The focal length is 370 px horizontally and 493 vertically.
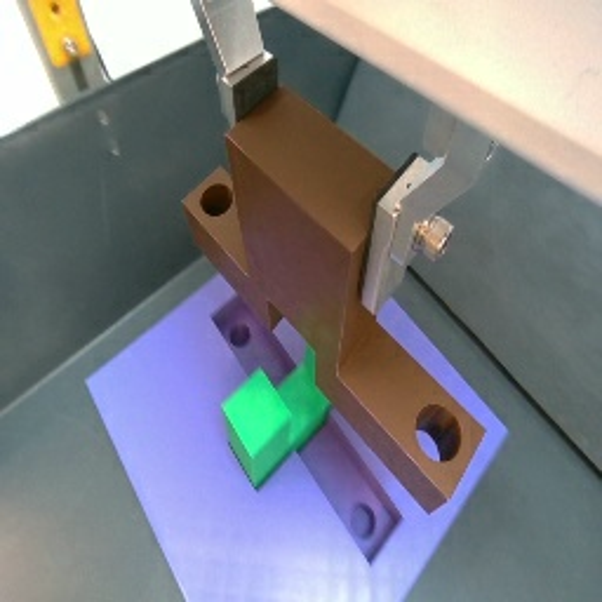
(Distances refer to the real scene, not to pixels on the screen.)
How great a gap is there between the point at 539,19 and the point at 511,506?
0.33 meters

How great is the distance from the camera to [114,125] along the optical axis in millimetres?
292

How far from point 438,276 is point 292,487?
0.759ft

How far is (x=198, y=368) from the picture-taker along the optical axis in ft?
0.93

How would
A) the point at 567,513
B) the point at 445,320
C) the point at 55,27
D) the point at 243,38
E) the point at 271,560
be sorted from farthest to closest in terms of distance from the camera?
the point at 445,320, the point at 567,513, the point at 55,27, the point at 271,560, the point at 243,38

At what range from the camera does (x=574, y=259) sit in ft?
1.04

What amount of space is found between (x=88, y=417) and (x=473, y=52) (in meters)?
0.35

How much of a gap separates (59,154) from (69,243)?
55 mm

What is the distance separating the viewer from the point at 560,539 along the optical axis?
299 millimetres

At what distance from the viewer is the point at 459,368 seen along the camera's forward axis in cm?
35.9

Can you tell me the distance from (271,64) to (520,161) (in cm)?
29.6

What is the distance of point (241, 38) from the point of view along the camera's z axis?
13.1cm

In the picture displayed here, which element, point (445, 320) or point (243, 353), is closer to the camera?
point (243, 353)

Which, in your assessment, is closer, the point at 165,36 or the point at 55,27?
the point at 55,27

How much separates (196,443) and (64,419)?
0.14 m

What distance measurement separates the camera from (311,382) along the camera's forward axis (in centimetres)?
27.5

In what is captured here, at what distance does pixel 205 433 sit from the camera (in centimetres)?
26.4

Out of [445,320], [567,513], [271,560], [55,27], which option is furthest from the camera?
[445,320]

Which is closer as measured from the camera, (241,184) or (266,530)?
(241,184)

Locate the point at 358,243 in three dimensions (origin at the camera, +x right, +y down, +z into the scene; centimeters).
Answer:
(2.0, -1.3, 11.1)

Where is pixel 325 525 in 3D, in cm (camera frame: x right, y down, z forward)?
(2.1, 11.2, 24.3)

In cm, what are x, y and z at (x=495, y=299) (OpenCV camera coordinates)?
(19.5, -0.1, 35.4)

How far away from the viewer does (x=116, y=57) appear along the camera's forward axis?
0.36 meters
